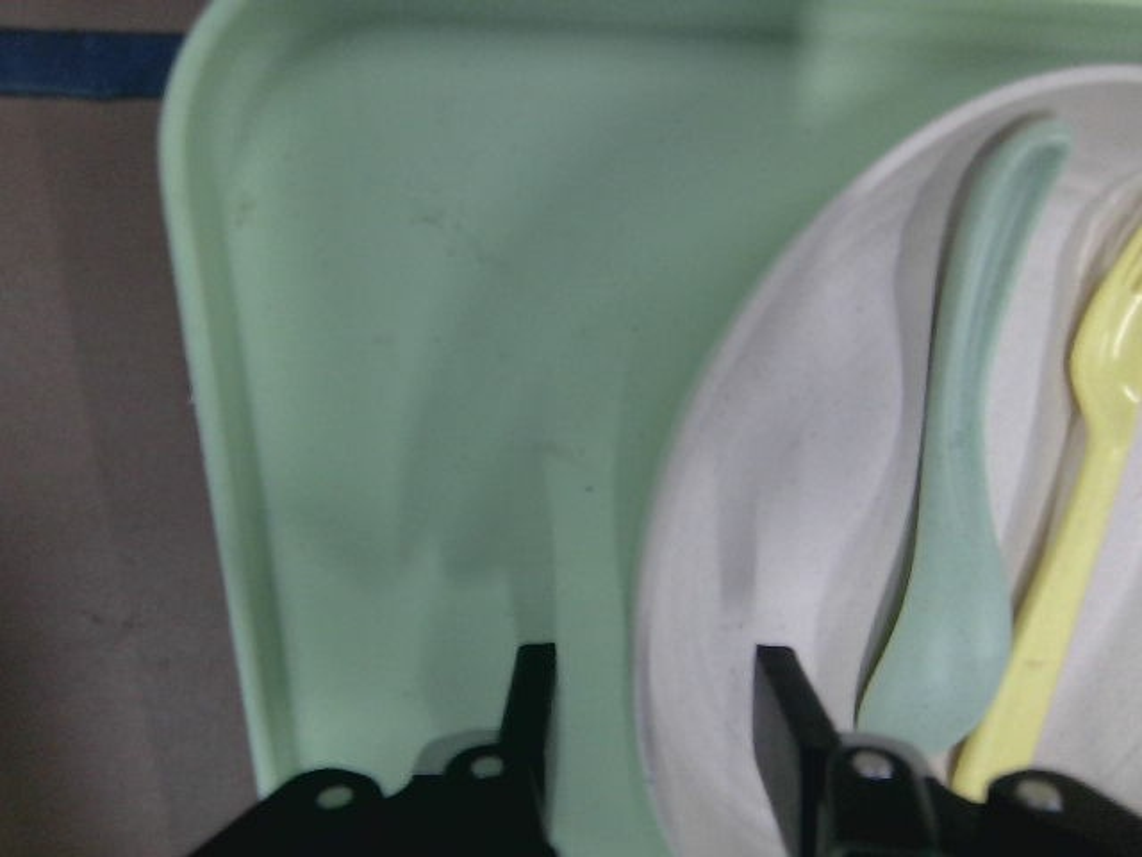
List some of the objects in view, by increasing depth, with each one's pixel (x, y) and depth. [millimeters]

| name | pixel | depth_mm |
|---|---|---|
| green tray | [455, 279] | 143 |
| white plate | [780, 516] | 177 |
| light green spoon | [939, 668] | 195 |

